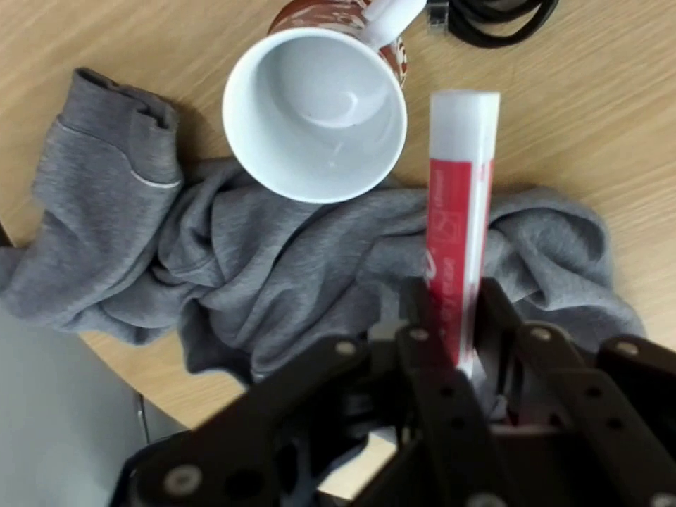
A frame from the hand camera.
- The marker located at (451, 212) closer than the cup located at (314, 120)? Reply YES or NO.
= YES.
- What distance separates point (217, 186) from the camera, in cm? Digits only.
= 35.2
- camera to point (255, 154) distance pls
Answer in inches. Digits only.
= 11.1
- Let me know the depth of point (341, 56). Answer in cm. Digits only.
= 31.8
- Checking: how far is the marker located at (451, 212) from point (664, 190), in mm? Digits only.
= 290
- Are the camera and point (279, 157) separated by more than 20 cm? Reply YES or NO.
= YES.
